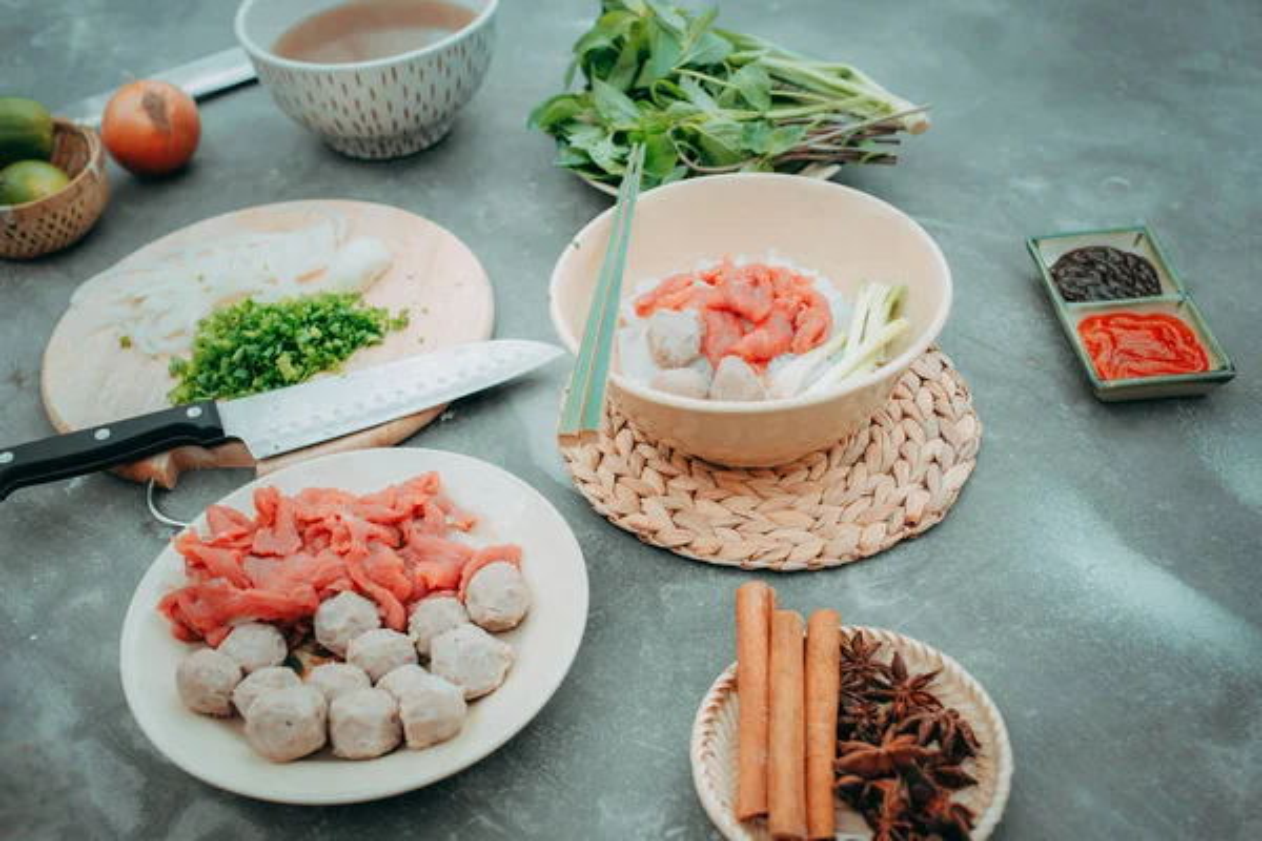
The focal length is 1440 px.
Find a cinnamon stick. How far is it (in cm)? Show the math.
Position in the image: (754, 696)
Opposite edges: (747, 818), (756, 581)
Size in pixels = sqrt((756 - 747)^2 + (818 - 581)^2) = 237 px
Physical size: about 11.0 cm
Distance = focal length * physical size / size in pixels = 1440 * 11.0 / 237 = 66.8 cm
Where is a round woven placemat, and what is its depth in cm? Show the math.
Position in the image: (800, 490)
Opposite edges: (598, 511), (976, 453)
Size in pixels = sqrt((976 - 598)^2 + (511 - 453)^2) = 382 px
Physical size: about 21.0 cm
Distance = focal length * physical size / size in pixels = 1440 * 21.0 / 382 = 79.2 cm
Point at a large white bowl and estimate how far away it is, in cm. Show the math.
Position in the image: (760, 234)
Opposite edges: (554, 310), (949, 289)
Size in pixels = sqrt((949 - 554)^2 + (310 - 289)^2) = 396 px
Physical size: about 23.1 cm
Distance = focal length * physical size / size in pixels = 1440 * 23.1 / 396 = 84.0 cm
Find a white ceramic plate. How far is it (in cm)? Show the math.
Position in the image: (400, 766)
Opposite edges: (148, 732), (581, 551)
Size in pixels = sqrt((581 - 148)^2 + (732 - 551)^2) = 469 px
Physical size: about 22.3 cm
Distance = focal length * physical size / size in pixels = 1440 * 22.3 / 469 = 68.5 cm
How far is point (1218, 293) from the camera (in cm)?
90.9
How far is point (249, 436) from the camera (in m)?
0.81
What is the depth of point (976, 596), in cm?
74.7
